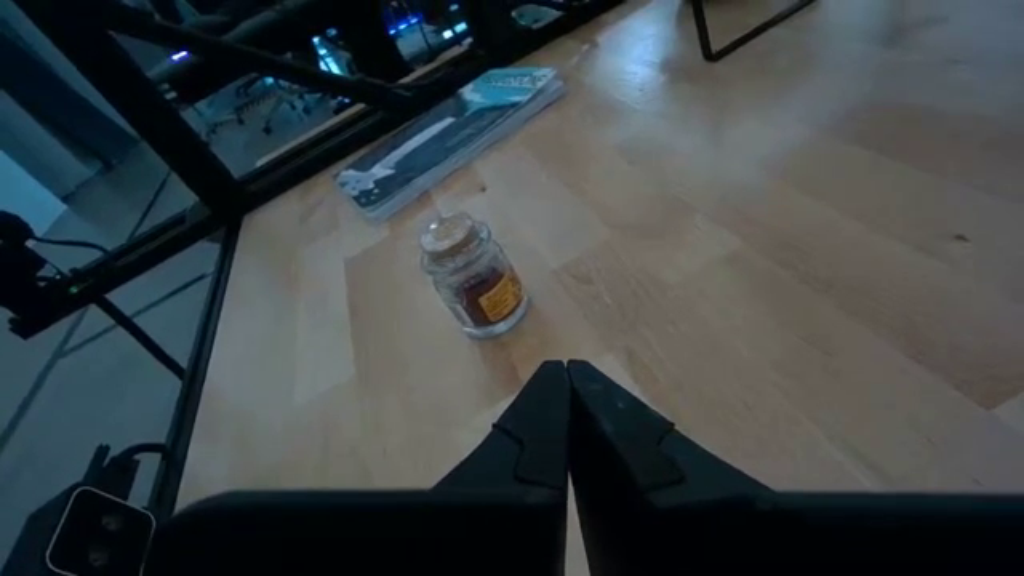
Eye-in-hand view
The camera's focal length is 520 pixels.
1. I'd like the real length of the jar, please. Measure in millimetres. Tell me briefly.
Roughly 67 mm at its longest.
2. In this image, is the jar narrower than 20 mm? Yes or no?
no
